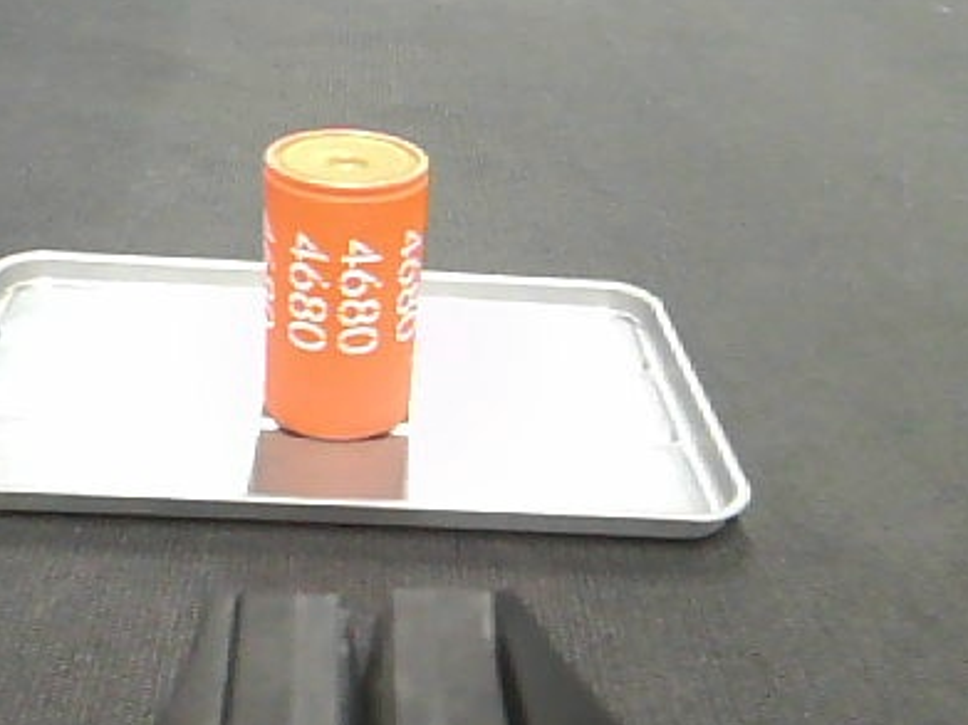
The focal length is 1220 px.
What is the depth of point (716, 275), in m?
0.48
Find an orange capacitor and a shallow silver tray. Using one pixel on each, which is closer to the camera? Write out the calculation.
Orange capacitor: pixel (345, 189), depth ≈ 32.3 cm
Shallow silver tray: pixel (92, 379), depth ≈ 38.6 cm
Comparison: 32.3 < 38.6
Closer to the camera: orange capacitor
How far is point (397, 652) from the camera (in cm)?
10.1
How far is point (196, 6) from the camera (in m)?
0.78
